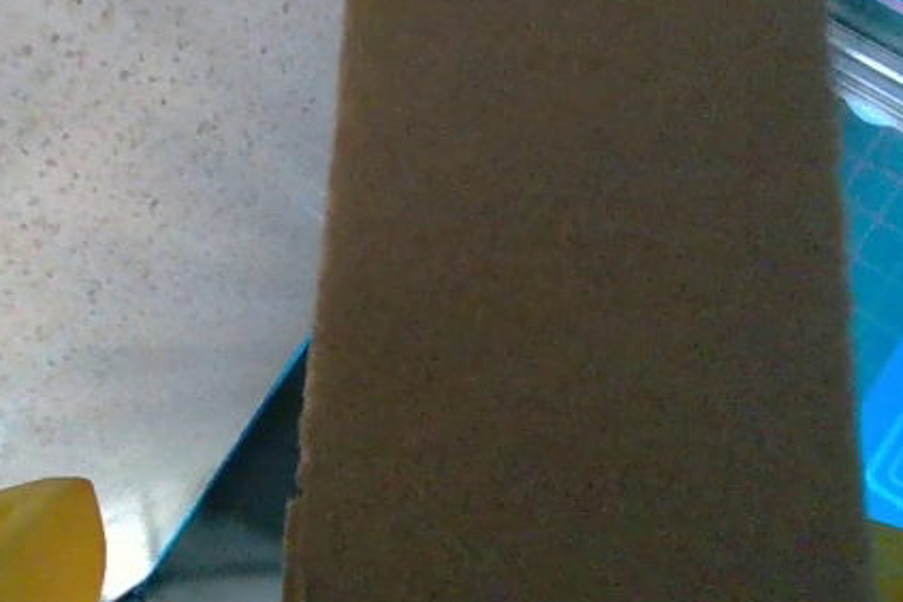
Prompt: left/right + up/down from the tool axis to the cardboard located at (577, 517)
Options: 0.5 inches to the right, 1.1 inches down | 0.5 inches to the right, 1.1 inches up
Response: 0.5 inches to the right, 1.1 inches up

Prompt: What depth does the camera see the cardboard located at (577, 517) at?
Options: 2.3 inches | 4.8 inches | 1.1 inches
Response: 2.3 inches

